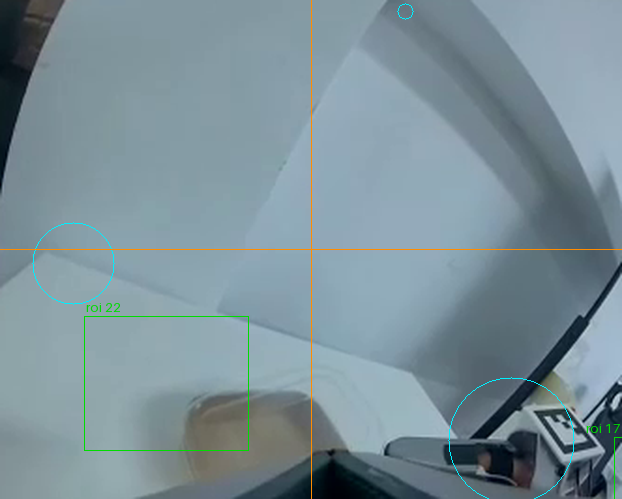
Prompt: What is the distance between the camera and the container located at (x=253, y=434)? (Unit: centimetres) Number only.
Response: 24.5

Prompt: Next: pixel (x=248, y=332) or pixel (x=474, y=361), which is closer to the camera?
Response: pixel (x=248, y=332)

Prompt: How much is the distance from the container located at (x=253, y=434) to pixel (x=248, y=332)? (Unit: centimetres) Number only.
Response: 21.0

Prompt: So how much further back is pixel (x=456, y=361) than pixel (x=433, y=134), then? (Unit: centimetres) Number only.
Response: 27.9

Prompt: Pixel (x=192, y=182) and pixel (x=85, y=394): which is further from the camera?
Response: pixel (x=192, y=182)

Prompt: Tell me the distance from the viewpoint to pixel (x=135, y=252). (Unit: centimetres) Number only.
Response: 39.5

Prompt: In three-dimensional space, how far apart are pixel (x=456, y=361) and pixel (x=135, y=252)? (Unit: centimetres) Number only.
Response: 103.2

